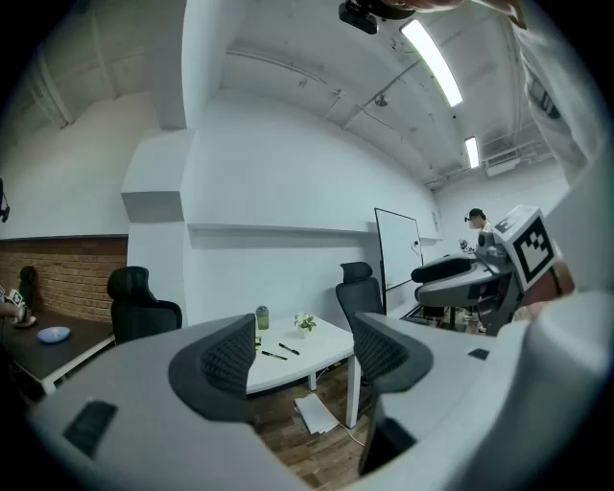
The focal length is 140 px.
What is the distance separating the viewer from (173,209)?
2.212ft

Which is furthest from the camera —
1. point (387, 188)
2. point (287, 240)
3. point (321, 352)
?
point (387, 188)

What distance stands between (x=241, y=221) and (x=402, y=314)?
2.66 m

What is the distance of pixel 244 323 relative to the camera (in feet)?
0.24

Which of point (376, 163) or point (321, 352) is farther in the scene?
point (376, 163)

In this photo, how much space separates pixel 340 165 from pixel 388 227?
0.93 metres

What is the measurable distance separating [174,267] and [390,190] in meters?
2.80

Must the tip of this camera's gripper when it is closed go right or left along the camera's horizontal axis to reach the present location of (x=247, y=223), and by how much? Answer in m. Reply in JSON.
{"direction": "left", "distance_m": 0.422}

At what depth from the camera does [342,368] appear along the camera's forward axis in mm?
1188

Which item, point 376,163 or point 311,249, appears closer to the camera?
point 311,249

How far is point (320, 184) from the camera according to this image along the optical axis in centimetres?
137.0

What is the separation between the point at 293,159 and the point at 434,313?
9.339 ft

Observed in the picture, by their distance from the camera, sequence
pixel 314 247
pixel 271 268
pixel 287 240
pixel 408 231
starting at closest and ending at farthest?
pixel 271 268, pixel 287 240, pixel 314 247, pixel 408 231

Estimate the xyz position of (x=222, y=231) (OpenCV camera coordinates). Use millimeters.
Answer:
(-652, -96, 1023)

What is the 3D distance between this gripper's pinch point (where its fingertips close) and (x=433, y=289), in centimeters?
14.6

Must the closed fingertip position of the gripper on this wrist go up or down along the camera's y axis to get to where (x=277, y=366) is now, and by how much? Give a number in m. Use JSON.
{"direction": "down", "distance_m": 0.453}

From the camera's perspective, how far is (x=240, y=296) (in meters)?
1.01

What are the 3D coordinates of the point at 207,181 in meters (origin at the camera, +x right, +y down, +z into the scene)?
(-0.710, -0.448, 0.874)

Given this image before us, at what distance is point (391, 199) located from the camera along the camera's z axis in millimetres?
2057

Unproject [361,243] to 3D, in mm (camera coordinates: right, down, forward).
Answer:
(674, -11, 1724)

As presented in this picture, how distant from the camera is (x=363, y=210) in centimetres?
161.8

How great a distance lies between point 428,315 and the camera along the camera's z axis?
1769mm

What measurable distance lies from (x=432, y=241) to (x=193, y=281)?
4666 mm

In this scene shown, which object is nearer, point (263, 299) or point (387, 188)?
point (263, 299)

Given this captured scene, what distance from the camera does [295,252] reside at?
1293 millimetres

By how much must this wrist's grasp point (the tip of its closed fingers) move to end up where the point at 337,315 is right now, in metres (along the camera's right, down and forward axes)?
(0.308, 0.694, 1.280)

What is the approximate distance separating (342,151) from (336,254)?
135.0cm
